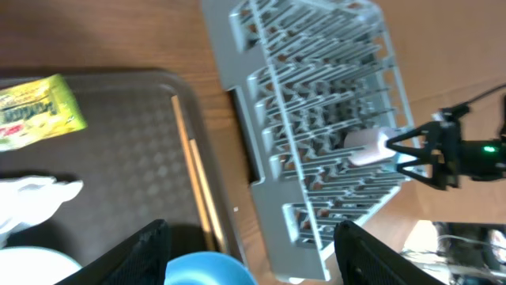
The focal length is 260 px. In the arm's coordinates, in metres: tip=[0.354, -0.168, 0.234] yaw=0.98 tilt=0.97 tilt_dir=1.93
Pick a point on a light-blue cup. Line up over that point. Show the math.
Light-blue cup: pixel (206, 267)
Where the gripper would land: (106, 221)
Error right in the image ≈ 0.110 m
Error up in the image ≈ -0.053 m
Image right, in the arm's axes = (cos(yaw), sin(yaw)) = (cos(0.98), sin(0.98)) = (0.557, 0.830)
Image up, in the arm's axes = (-sin(yaw), cos(yaw)) = (-0.830, 0.557)
Move = error right * image right + error up * image up = 0.110 * (0.557, 0.830) + (-0.053) * (-0.830, 0.557) = (0.105, 0.062) m
Target = tip + move = (0.354, -0.168) + (0.105, 0.062) = (0.459, -0.106) m
Length of the move = sqrt(0.105^2 + 0.062^2) = 0.122 m
Lined up before the move (within 0.02 m)? 0.122 >= 0.02, so no
